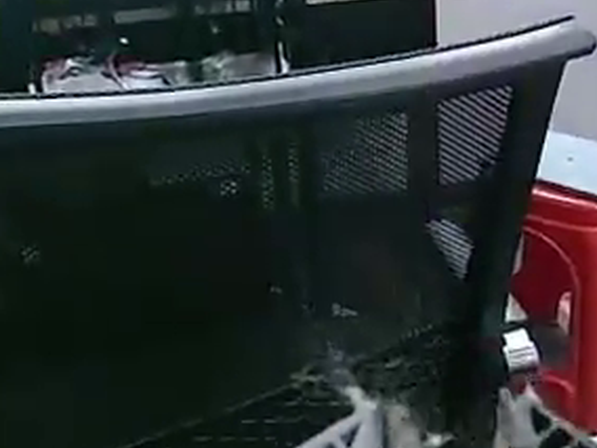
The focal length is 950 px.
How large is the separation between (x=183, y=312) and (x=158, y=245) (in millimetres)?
51

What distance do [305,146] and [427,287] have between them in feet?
0.444

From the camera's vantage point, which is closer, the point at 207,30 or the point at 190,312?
the point at 190,312

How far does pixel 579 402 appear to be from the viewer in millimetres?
1114

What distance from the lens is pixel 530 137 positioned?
500mm

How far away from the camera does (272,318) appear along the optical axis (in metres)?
0.540

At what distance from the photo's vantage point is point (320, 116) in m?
0.441

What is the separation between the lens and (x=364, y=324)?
0.560 metres

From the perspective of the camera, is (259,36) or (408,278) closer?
(408,278)

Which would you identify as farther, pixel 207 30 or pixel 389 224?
pixel 207 30

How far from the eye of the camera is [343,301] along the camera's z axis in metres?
0.545

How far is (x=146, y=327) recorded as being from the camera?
0.524 metres

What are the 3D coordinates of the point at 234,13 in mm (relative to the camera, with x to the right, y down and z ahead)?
(-65, -218, 1010)

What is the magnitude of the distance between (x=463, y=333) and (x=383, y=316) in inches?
2.21

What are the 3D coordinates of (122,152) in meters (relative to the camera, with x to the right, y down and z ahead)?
(-0.079, -0.032, 0.448)

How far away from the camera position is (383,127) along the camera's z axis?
1.541 ft

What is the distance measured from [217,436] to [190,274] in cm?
12.3

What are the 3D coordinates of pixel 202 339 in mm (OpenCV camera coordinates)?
(-52, 64, 539)

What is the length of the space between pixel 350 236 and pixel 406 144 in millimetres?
64

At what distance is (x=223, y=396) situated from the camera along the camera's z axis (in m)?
0.568

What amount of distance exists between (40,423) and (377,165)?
236 millimetres
